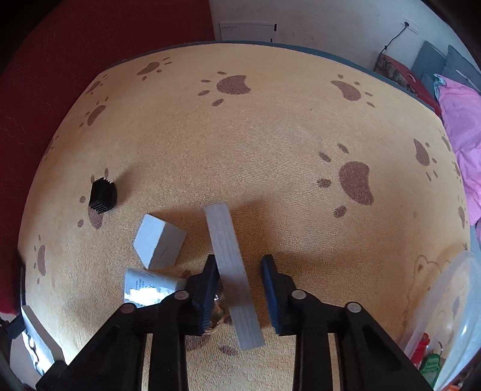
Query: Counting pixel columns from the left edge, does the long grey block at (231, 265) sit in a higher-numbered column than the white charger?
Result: yes
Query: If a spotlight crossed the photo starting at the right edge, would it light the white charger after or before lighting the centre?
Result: after
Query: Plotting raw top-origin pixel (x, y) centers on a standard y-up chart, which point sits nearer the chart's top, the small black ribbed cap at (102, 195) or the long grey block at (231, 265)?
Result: the long grey block
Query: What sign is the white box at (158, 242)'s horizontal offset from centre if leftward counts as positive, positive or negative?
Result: positive
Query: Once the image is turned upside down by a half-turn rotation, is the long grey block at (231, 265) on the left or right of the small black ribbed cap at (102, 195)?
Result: left
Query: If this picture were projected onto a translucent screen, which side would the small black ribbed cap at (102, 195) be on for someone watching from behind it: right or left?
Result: right
